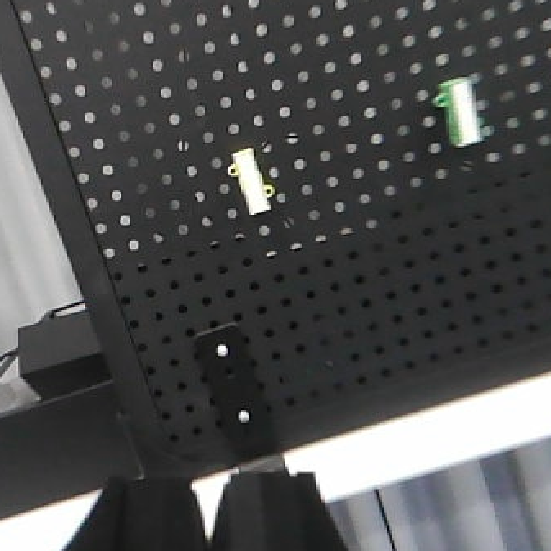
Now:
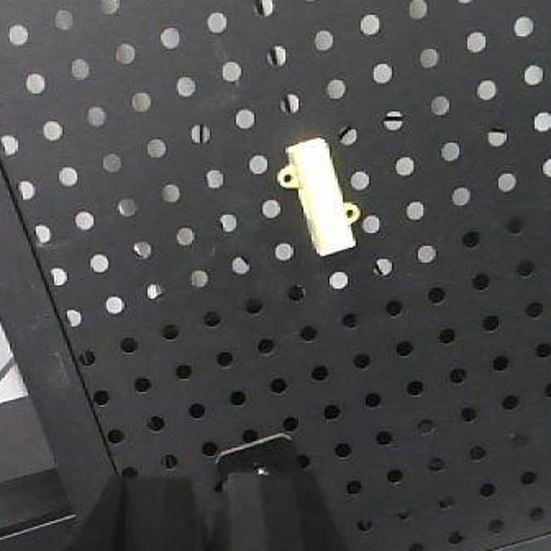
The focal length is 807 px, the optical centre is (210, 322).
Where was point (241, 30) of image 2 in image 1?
[205, 88]
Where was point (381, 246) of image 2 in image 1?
[287, 210]
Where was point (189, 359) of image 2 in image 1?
[177, 278]
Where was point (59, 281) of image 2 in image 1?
[102, 231]
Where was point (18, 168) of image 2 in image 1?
[79, 165]
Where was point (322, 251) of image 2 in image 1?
[252, 212]
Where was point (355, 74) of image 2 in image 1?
[269, 112]
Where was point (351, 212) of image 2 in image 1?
[269, 190]
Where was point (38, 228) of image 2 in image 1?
[90, 200]
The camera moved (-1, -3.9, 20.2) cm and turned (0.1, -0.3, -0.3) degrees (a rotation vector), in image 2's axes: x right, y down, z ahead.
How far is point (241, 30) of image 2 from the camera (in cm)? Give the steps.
In image 1: (205, 88)
Lens distortion: small
With the camera's turn undone = (205, 88) rotated by (-0.1, 0.3, 0.3) degrees = (210, 90)
Disparity in y = 90 - 30 = 60 px
Pixels from centre = 90 - 322 = -232 px
Depth = (focal length * move down - pixels from centre * move ahead) / disparity = (807 * (-3.9) - (-232) * 20.2) / 60 = (-3147.3 - (-4686.4)) / 60 = 1539.1 / 60 = 25.7 cm
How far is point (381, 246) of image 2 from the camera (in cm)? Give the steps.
In image 1: (287, 210)
Lens distortion: small
With the camera's turn undone = (287, 210) rotated by (-0.1, 0.3, 0.3) degrees = (292, 212)
Disparity in x = 292 - 381 = -89 px
Pixels from centre = 292 - 210 = 82 px
Depth = (focal length * move right - pixels from centre * move ahead) / disparity = (807 * (-1) - 82 * 20.2) / (-89) = (-807 - 1656.4) / (-89) = -2463.4 / (-89) = 27.7 cm
